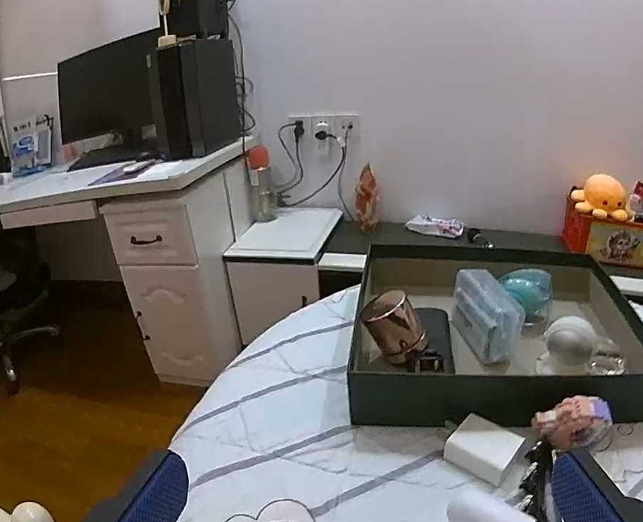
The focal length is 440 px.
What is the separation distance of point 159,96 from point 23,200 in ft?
1.936

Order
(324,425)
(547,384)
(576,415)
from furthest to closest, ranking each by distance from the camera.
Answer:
(324,425)
(547,384)
(576,415)

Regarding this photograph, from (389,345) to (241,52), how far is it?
1.392 m

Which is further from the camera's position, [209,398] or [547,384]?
[209,398]

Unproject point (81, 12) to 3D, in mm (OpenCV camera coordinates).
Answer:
(-1055, -1116, 1492)

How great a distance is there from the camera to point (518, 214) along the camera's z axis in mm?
1449

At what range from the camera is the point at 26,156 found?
5.866 ft

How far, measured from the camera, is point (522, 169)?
1.385 metres

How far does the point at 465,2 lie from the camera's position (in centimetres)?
119.8

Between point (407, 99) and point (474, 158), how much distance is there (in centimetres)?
30.1

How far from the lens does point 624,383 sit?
278 mm

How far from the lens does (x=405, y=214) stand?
1562mm

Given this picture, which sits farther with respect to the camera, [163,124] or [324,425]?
[163,124]

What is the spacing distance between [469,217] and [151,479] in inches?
60.67

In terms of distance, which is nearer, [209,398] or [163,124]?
[209,398]

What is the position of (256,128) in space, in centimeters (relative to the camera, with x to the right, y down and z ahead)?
(-24.2, -48.8, 155.7)

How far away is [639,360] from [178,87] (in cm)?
129.5

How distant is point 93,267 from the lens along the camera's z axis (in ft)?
6.700

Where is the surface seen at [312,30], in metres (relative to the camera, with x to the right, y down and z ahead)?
(-0.048, -0.789, 1.359)

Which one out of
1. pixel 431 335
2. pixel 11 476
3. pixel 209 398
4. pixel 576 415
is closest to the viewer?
pixel 576 415

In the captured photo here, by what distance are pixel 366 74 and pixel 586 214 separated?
839 mm

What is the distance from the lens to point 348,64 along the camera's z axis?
138.6cm

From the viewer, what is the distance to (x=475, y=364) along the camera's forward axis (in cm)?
38.7
